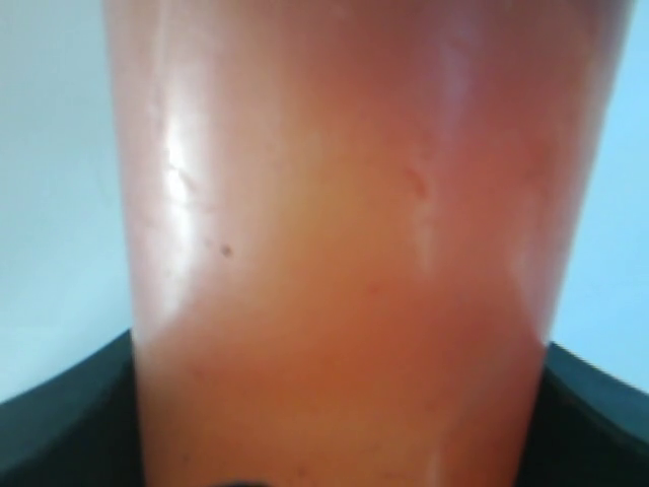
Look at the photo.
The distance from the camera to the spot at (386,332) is 7.1 cm.
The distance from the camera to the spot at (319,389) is 7.3 cm.
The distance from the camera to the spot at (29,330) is 32.4 cm.
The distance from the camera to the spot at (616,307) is 32.5 cm.
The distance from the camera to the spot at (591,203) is 32.1 cm.
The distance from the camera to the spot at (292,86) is 6.3 cm.
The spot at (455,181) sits 6.8 cm from the camera.
